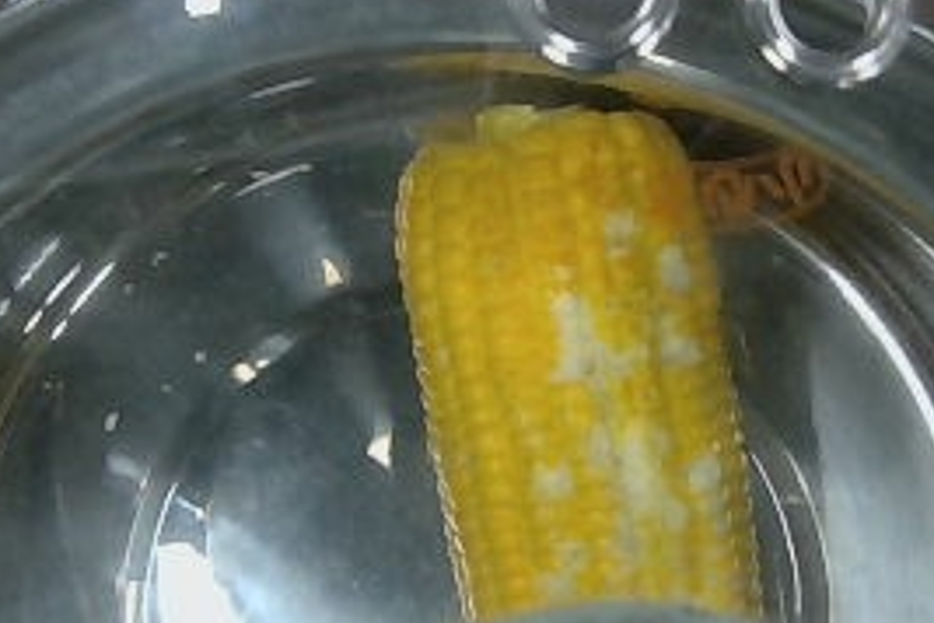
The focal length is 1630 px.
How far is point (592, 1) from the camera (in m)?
0.207
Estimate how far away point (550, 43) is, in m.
0.210
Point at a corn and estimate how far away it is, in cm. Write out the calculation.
Position in the image: (557, 281)
Edge pixels: (424, 394), (721, 346)
Apparent span = √((721 - 424)² + (394 - 346)²) = 301 px
True span ≈ 4.9 cm
Distance from the camera = focal length × true span / apparent span = 1630 × 4.9 / 301 = 26.5 cm
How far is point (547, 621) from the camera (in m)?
0.156
